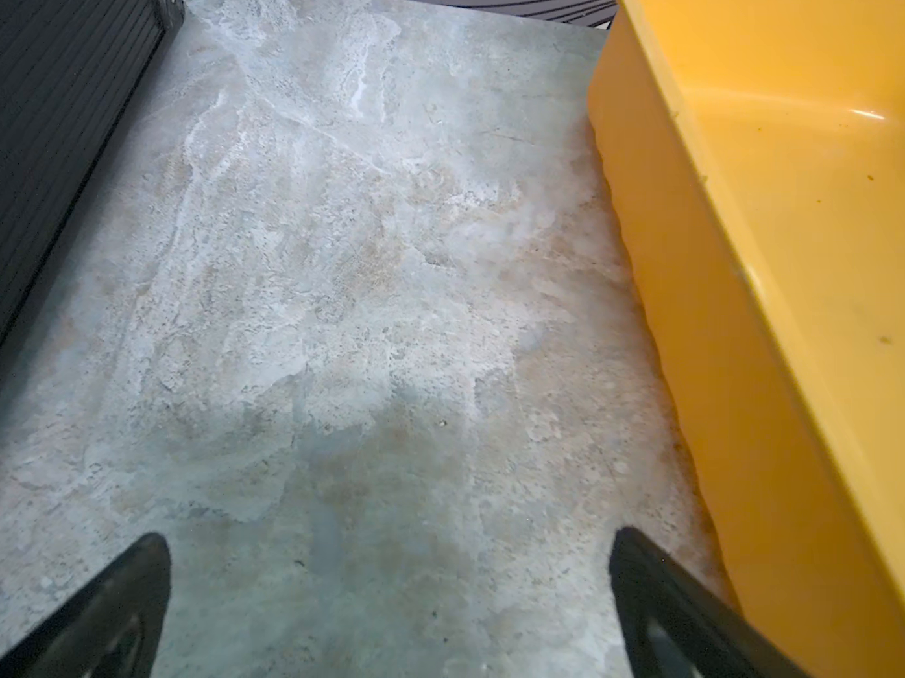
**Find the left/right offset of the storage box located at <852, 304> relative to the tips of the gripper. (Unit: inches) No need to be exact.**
9 inches right.

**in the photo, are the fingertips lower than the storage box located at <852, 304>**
Yes.

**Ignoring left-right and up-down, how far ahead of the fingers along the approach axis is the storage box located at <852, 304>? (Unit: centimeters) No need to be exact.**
13 centimeters.

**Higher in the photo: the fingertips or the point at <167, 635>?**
The fingertips.

